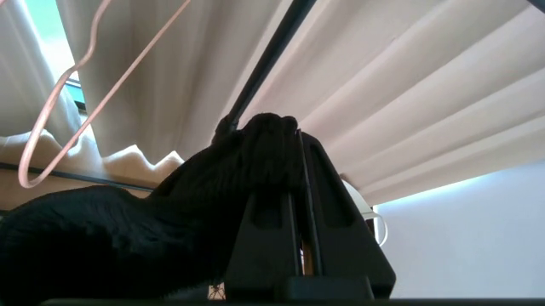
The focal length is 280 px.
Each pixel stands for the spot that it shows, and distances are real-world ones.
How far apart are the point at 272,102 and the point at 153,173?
26.86 inches

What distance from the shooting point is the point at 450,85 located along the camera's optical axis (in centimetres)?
64.1

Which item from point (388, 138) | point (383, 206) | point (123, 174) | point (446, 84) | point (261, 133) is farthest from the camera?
point (383, 206)

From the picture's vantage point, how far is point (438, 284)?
1103mm

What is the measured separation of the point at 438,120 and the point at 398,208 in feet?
2.35

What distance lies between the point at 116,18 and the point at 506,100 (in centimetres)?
91.4

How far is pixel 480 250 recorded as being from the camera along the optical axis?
0.99 m

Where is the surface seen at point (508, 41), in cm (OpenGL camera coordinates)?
(44.6, 21.3, -51.9)

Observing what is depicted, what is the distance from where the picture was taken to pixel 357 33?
0.55 metres

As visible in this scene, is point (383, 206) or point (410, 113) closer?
point (410, 113)

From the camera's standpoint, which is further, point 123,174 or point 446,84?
point 123,174

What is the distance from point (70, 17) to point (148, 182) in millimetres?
781

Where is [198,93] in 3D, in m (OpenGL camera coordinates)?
(-0.214, 0.176, -0.812)

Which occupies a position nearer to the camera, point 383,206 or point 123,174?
point 123,174

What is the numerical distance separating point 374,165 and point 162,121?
79.6 cm

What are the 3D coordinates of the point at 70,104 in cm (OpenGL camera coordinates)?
(-67.5, 16.7, -91.8)

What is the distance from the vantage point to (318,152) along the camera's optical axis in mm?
118

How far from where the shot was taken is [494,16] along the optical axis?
479 millimetres

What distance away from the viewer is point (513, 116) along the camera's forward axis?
725mm

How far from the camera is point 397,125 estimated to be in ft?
2.69

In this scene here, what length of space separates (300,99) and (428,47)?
320 millimetres

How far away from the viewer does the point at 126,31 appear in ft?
2.03

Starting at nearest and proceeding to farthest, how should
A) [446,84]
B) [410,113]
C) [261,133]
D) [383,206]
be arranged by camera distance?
[261,133] < [446,84] < [410,113] < [383,206]
